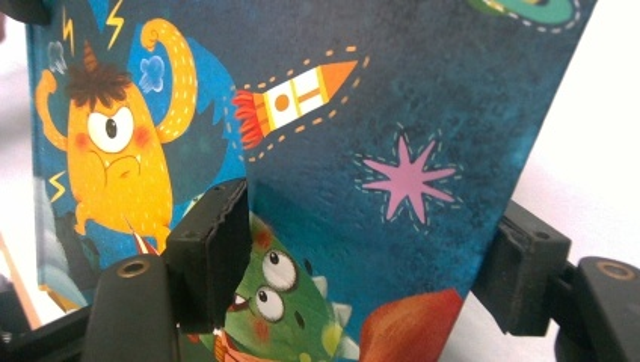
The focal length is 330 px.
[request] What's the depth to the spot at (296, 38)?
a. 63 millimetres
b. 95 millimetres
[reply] b
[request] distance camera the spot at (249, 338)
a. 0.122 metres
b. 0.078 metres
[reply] a
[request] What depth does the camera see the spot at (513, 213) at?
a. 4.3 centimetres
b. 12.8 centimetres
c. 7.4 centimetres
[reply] c
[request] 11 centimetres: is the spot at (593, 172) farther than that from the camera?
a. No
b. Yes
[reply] b
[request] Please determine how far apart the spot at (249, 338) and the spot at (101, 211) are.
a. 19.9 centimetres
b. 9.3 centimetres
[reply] b
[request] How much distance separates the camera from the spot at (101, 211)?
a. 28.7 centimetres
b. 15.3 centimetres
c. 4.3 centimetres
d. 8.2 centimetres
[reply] b
